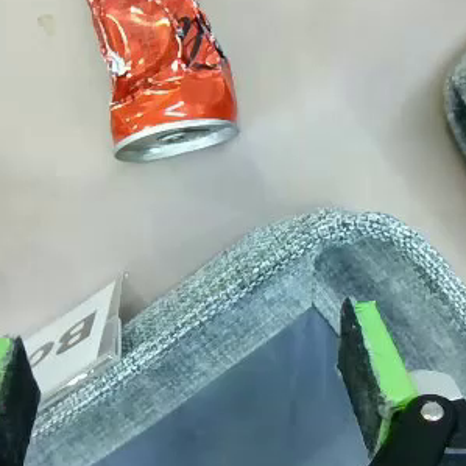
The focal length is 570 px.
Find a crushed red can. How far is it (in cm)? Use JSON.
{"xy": [172, 75], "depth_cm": 21.1}
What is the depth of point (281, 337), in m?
0.23
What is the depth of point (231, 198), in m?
0.25
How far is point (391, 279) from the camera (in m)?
0.18
